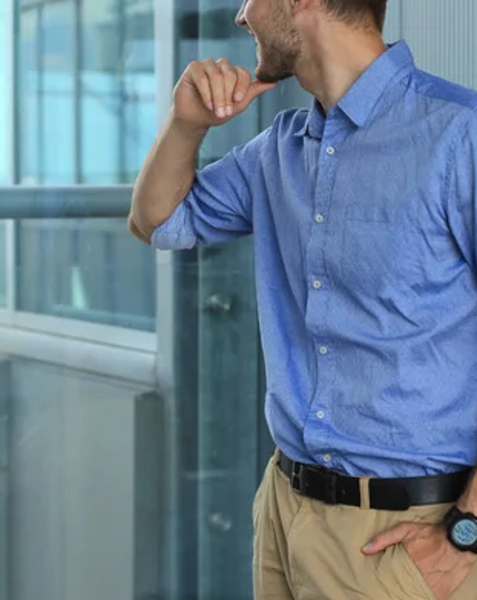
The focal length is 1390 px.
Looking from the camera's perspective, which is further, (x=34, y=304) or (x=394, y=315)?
(x=34, y=304)

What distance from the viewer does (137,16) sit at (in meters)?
2.50

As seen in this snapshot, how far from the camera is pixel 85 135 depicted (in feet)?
8.17

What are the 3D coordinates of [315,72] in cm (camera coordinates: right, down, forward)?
(10, -31, 191)

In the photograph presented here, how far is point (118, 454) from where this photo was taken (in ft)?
8.37

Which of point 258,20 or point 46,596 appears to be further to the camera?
point 46,596

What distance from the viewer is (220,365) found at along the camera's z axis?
8.62ft

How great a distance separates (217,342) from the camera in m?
2.63

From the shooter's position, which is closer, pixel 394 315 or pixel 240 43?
pixel 394 315

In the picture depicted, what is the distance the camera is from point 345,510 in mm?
1810

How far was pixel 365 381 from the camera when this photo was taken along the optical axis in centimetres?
181

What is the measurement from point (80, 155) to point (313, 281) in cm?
78

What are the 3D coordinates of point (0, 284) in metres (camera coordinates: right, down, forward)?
(-0.42, -0.03, 2.46)

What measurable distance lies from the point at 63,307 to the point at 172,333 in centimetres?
22

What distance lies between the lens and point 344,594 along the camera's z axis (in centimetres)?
180

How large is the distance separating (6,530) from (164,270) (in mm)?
549

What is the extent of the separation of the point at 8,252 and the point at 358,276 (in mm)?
870

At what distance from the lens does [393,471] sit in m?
1.80

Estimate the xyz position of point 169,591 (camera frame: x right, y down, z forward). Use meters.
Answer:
(-0.13, 0.55, 2.61)

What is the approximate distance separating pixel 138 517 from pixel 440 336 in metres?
0.98

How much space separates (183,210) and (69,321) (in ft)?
1.59
